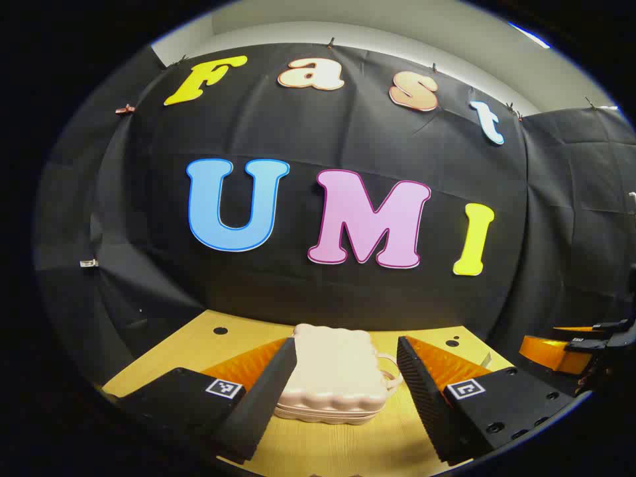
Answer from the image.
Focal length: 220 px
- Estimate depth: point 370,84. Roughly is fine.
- about 23 in
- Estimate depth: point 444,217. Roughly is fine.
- about 24 in
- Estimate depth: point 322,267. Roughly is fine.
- about 25 in
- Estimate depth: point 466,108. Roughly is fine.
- about 23 in
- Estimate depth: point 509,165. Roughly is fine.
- about 23 in
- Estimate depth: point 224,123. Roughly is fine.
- about 22 in
